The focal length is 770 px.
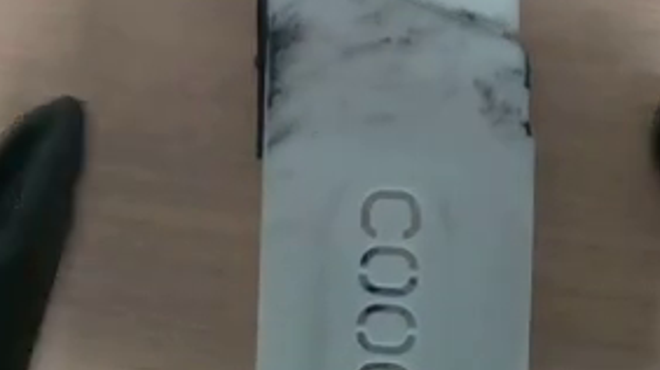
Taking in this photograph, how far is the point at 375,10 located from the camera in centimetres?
12.8

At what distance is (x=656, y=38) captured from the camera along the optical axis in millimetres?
151

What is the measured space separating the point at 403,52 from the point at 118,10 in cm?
6.2

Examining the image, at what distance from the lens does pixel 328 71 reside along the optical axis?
0.418ft

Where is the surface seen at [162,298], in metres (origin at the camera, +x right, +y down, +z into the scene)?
(-0.032, 0.022, 0.149)

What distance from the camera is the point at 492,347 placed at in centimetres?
12.7

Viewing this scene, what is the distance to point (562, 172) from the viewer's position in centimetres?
14.9

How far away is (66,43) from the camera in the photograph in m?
0.15

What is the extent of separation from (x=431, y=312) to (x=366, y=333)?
0.01 meters

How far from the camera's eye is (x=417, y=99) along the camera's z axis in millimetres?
127

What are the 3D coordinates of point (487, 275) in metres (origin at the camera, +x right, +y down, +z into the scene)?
(0.026, 0.015, 0.127)

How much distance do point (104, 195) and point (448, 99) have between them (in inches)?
2.75

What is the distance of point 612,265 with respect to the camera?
0.15m

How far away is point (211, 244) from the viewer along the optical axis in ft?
0.49

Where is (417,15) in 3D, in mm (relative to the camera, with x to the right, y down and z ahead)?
(15, -29, 129)

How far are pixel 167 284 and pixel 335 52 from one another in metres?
0.06

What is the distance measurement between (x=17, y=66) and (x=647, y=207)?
0.418 feet

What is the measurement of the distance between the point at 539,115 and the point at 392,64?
1.51 inches
